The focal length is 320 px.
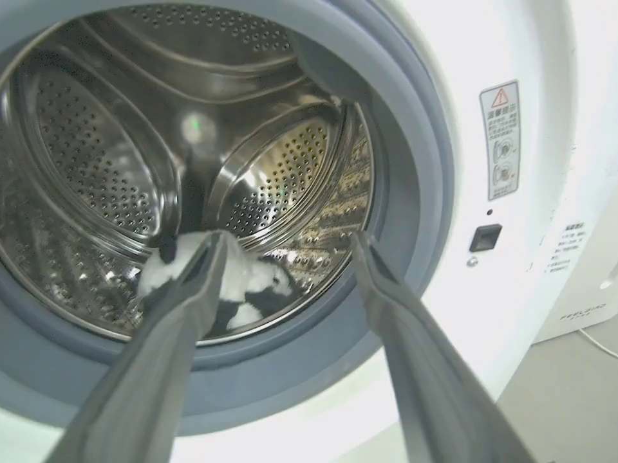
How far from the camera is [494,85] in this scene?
18.3cm

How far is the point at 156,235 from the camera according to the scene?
56.7 cm

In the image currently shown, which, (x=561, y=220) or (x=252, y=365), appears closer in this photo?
(x=561, y=220)

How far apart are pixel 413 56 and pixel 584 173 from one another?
0.513 feet

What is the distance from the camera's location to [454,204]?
0.226m

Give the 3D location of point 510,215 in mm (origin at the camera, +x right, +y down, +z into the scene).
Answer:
(153, -13, 244)

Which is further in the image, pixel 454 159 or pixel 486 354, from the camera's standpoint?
pixel 486 354

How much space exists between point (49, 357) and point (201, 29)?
0.430 metres

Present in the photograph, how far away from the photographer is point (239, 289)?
0.406m

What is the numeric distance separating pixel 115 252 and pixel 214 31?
1.259 ft

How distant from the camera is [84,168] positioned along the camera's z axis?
1.602ft

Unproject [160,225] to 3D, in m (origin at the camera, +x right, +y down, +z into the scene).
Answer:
(-0.271, -0.011, 0.565)

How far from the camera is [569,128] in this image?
0.195 metres

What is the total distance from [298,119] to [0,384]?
1.602 ft

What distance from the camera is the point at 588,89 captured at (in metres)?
0.182

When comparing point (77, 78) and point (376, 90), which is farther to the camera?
point (77, 78)

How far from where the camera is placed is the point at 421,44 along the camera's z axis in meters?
0.159

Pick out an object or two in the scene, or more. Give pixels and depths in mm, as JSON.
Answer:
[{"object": "washing machine", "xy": [530, 51], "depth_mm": 175}, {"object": "door seal", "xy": [412, 148], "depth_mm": 187}]
